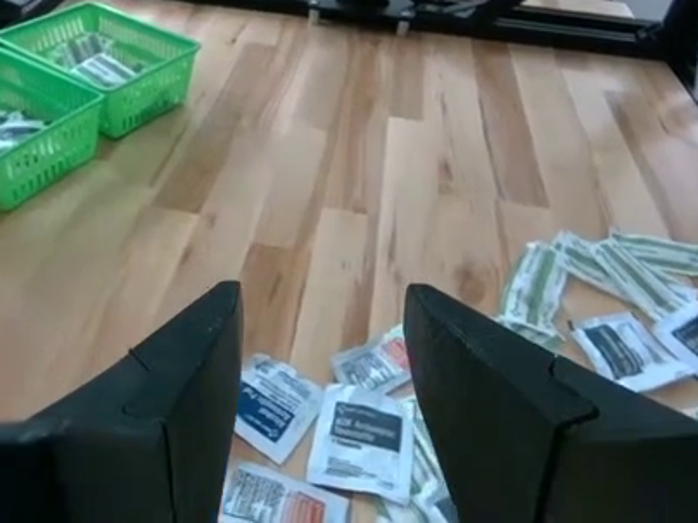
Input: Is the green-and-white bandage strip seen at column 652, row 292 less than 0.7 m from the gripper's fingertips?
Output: Yes
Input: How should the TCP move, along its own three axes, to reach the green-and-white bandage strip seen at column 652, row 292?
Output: 0.242 m to the right; 0.122 m down; 0.243 m forward
